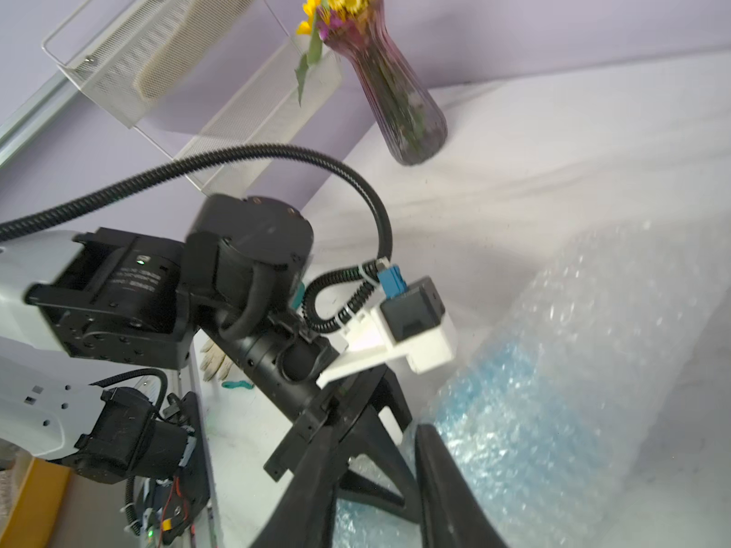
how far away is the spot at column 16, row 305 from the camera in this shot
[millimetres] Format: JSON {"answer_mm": 183}
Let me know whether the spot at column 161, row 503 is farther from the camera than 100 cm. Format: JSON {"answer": false}
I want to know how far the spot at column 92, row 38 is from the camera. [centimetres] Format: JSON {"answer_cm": 46.8}
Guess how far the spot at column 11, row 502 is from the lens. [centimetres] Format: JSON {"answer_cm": 55.1}
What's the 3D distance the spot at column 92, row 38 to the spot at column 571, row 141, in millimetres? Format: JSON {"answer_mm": 695}
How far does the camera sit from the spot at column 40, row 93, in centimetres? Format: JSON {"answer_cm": 45.9}
